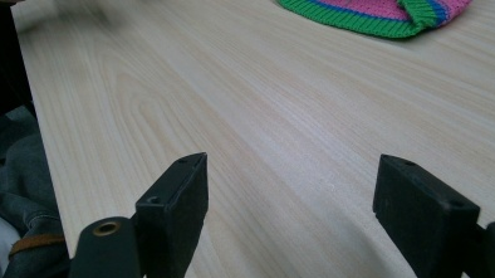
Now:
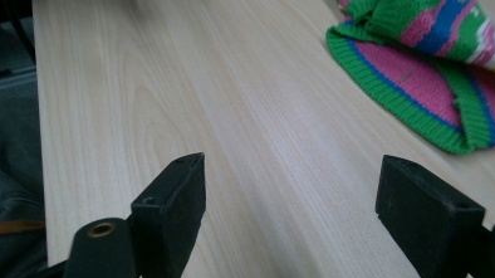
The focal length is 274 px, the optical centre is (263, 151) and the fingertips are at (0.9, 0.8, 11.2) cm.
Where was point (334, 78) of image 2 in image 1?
[288, 21]
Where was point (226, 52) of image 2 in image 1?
[189, 30]
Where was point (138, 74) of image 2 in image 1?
[117, 66]
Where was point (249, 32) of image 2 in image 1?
[206, 11]
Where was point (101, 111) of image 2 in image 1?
[89, 99]
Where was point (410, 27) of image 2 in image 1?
out of view
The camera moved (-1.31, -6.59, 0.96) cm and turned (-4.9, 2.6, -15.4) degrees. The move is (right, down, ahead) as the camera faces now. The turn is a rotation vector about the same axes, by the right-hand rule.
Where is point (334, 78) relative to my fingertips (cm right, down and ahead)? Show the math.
Match in image 1: (288, 21)
Lens distortion: small
Corrected for the turn = (288, 21) rotated by (4.9, -2.6, 15.4) degrees = (315, 2)
Disparity in y = 2 - 78 = -76 px
Pixels from centre = 2 - 151 = -149 px
Depth = (focal length × move down - pixels from centre × move ahead) / disparity = (274 × (-6.59) - (-149) × 0.96) / (-76) = (-1805.66 - (-143.04)) / (-76) = -1662.62 / (-76) = 21.9 cm
Right of the camera = (x - centre x) × depth / focal length = (334 - 263) × 21.9 / 274 = 5.7 cm
Down from the camera = (y - centre y) × depth / focal length = (78 - 151) × 21.9 / 274 = -5.8 cm
From the fingertips = (right, down, depth) - fingertips = (5.7, -5.8, 21.9) - (0.9, 0.8, 11.2) = (4.8, -6.6, 10.7) cm
Would the fingertips close on that exact spot? no
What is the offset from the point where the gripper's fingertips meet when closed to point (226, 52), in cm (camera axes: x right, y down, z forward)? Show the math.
Match in image 1: (189, 30)
Lens distortion: small
Corrected for the turn = (189, 30) rotated by (4.9, -2.6, 15.4) degrees = (212, -19)
Disparity in y = -19 - 52 = -71 px
Pixels from centre = -19 - 151 = -170 px
Depth = (focal length × move down - pixels from centre × move ahead) / disparity = (274 × (-6.59) - (-170) × 0.96) / (-71) = (-1805.66 - (-163.2)) / (-71) = -1642.46 / (-71) = 23.1 cm
Right of the camera = (x - centre x) × depth / focal length = (226 - 263) × 23.1 / 274 = -3.1 cm
Down from the camera = (y - centre y) × depth / focal length = (52 - 151) × 23.1 / 274 = -8.3 cm
From the fingertips = (right, down, depth) - fingertips = (-3.1, -8.3, 23.1) - (0.9, 0.8, 11.2) = (-4.0, -9.1, 11.9) cm
Would the fingertips close on that exact spot? no
